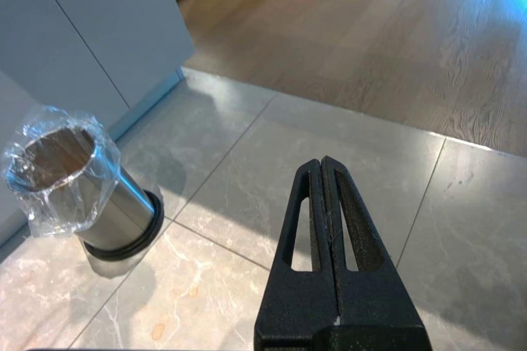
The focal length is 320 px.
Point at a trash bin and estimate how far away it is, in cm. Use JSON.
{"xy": [83, 199], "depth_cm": 66.0}
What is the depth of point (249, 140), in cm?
103.5
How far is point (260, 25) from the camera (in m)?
1.435
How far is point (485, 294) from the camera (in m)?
0.692
